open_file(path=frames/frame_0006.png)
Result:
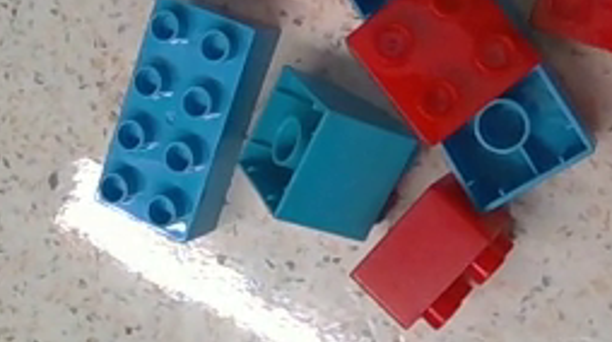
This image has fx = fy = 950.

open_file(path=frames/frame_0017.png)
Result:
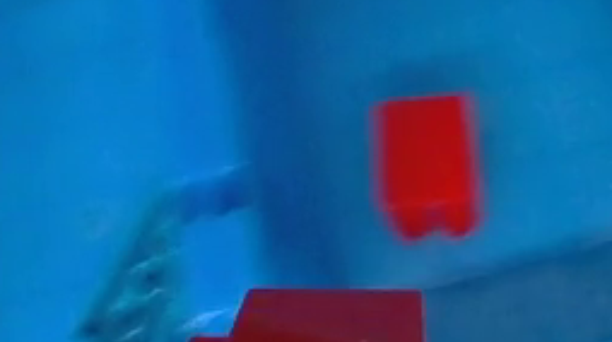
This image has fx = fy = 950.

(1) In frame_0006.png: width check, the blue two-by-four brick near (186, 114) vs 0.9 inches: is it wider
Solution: Yep
